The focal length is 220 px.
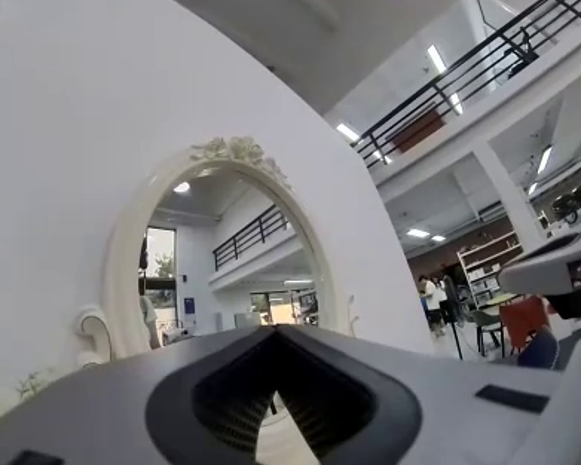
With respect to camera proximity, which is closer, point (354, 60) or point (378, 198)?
point (378, 198)

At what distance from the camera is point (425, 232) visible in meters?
4.71

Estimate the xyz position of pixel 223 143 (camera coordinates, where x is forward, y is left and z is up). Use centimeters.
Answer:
(51.4, 16.6, 22.3)

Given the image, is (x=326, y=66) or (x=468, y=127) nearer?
(x=468, y=127)

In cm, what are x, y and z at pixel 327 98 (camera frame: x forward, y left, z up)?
(449.6, -87.9, 299.7)

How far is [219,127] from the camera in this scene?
1.932 ft

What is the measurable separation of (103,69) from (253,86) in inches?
25.35

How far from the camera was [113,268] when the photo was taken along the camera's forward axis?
0.900 feet

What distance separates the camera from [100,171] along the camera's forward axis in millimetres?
316

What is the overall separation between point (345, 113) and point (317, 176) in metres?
4.73

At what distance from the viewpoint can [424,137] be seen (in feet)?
9.76

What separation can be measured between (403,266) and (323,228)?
2.196 ft

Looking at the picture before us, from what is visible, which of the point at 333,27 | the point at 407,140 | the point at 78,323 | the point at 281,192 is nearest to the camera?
the point at 78,323

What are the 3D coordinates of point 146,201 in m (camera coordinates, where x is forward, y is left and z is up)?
(0.343, 0.251, 0.051)

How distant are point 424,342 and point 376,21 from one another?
5265mm

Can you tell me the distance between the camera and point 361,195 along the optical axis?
1.13 m

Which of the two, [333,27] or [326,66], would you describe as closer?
[333,27]

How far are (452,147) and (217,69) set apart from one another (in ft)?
9.86

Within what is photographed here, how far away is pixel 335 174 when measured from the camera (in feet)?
3.31

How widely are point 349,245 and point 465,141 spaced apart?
2.80 m

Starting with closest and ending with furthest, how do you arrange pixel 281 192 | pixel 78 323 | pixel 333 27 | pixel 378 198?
pixel 78 323
pixel 281 192
pixel 378 198
pixel 333 27

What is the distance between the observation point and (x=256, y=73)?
0.99 m

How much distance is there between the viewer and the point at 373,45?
11.436 feet
